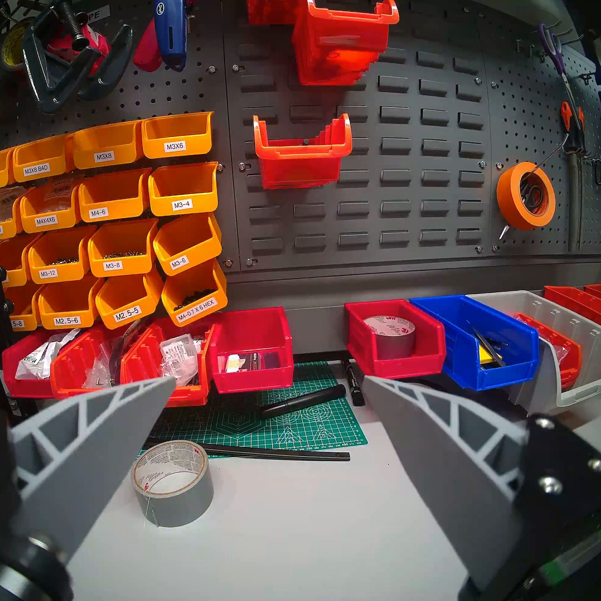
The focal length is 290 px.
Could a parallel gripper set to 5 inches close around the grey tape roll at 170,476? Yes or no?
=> Yes
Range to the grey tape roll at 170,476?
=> 34.5 centimeters
